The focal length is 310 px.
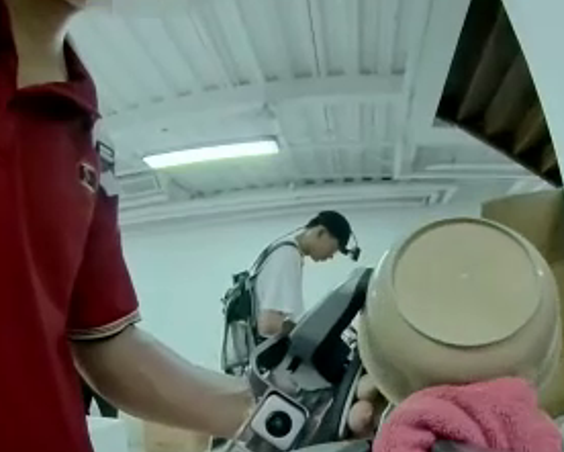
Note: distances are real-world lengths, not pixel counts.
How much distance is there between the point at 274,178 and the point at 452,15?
2.803 m

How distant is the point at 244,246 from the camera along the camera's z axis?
4.044m

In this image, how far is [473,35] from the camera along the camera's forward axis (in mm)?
1634

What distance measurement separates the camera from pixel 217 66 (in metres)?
2.408

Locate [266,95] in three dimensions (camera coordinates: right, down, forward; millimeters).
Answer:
(-155, -1018, 2503)

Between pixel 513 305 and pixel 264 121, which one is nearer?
pixel 513 305

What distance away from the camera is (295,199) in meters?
3.843

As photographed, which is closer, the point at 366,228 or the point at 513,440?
the point at 513,440

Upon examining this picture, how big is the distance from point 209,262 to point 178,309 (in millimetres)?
698

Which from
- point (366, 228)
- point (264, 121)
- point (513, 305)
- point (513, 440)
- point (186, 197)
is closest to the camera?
point (513, 440)

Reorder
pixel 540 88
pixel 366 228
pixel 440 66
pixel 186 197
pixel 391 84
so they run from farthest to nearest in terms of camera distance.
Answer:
pixel 186 197, pixel 366 228, pixel 391 84, pixel 440 66, pixel 540 88

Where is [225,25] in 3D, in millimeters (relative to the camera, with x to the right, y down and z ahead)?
(-443, -1324, 2062)

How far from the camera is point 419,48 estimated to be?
1.714 meters

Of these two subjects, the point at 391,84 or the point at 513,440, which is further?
the point at 391,84

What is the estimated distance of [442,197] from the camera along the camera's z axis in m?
3.428

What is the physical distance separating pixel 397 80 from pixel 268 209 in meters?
2.286

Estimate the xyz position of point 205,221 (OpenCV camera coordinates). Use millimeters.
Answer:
(-996, -63, 4274)

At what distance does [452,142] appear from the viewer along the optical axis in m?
2.528

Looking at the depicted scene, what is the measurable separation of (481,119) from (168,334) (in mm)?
4156

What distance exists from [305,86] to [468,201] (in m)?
2.465

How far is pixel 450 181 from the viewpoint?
3.217 metres

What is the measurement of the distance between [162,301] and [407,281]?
4.353 meters

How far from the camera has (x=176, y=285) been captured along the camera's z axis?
408.0cm
